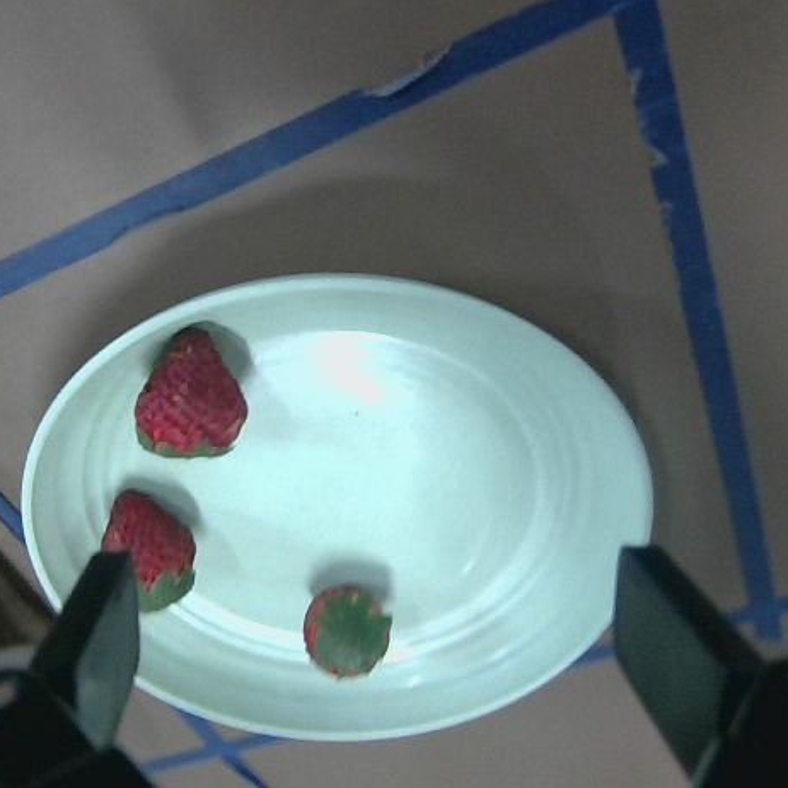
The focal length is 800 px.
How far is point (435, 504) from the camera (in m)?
0.265
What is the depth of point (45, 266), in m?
0.227
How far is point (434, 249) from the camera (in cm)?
21.9
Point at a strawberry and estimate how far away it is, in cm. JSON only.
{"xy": [142, 527], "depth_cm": 25.6}
